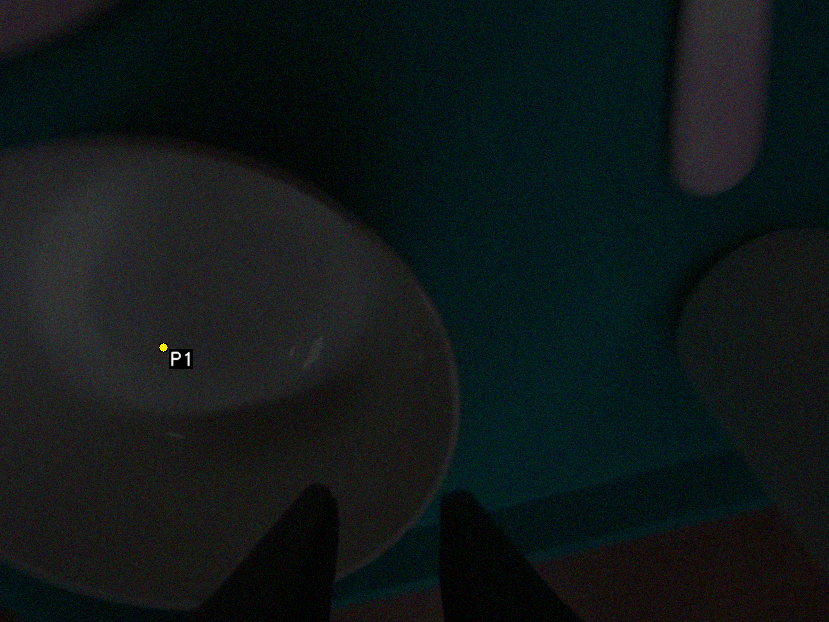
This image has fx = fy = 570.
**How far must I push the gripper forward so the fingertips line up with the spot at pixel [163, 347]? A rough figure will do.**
About 0.07 meters

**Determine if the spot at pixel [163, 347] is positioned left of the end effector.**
Yes

